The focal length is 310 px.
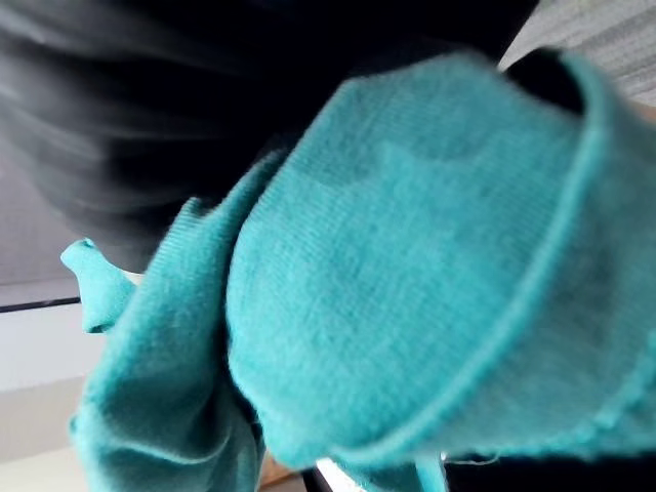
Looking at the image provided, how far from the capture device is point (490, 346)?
0.151ft

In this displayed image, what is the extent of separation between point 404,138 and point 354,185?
1.0 centimetres

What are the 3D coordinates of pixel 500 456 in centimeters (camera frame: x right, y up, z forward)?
(3.6, -4.0, 6.1)

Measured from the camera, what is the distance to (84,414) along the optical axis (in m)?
0.052

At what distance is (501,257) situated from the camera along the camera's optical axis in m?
0.047

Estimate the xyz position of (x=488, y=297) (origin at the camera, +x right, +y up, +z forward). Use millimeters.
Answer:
(25, -6, 47)

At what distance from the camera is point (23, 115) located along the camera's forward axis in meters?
0.051

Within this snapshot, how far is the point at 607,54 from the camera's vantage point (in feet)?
1.796

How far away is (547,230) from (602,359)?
0.078 feet

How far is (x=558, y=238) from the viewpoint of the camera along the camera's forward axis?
4.5 centimetres

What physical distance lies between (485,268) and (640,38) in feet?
2.582

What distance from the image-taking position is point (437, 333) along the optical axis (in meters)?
0.049

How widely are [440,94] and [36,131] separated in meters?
0.068

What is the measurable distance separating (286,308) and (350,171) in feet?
0.087

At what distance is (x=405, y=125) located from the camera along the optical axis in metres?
0.047

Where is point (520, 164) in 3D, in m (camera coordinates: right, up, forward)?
(0.030, 0.014, 0.046)

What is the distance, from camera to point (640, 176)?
42 millimetres
